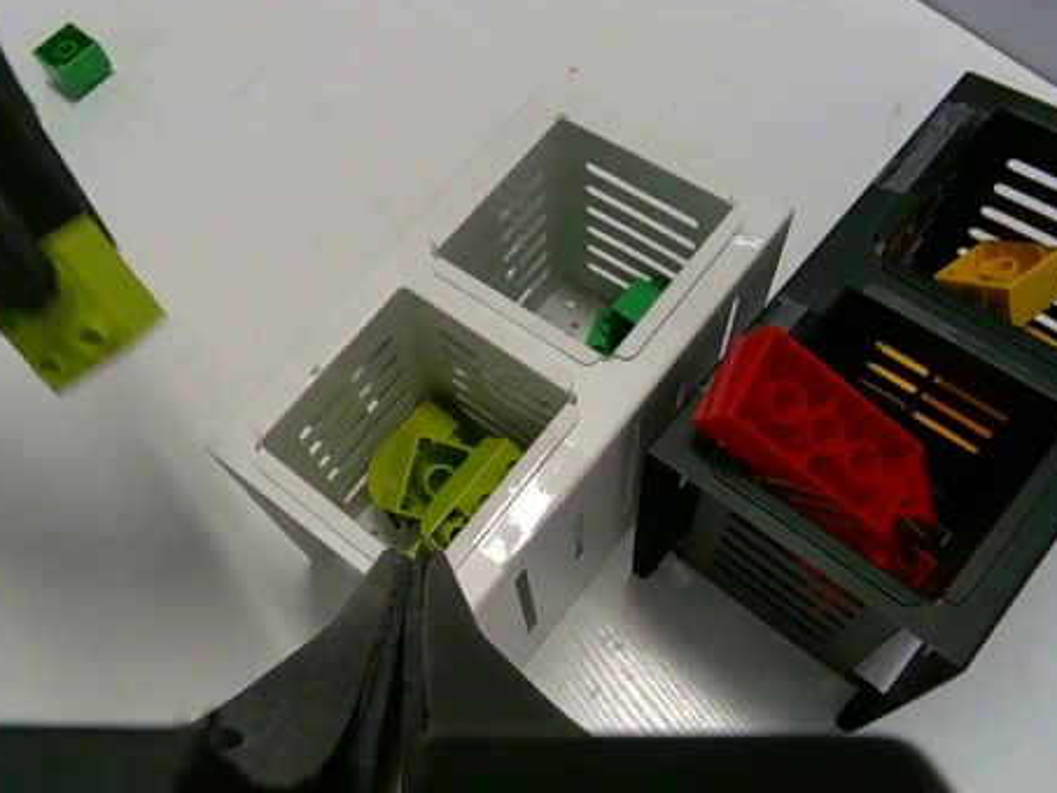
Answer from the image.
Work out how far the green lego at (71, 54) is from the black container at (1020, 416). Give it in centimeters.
54.7 cm
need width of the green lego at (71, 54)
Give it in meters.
0.035 m
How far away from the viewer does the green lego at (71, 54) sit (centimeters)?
55.4 cm
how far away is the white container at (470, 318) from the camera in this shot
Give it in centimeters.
30.7 cm
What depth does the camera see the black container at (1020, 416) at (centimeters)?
28.3 cm
